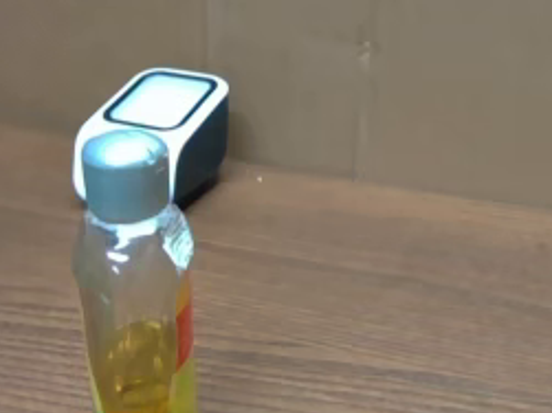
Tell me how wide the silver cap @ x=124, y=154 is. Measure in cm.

2.9 centimeters

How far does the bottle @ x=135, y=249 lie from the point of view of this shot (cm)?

26.3 centimeters

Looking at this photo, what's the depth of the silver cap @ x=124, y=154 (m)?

0.254 meters

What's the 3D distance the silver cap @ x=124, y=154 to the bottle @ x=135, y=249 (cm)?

3.6 centimeters

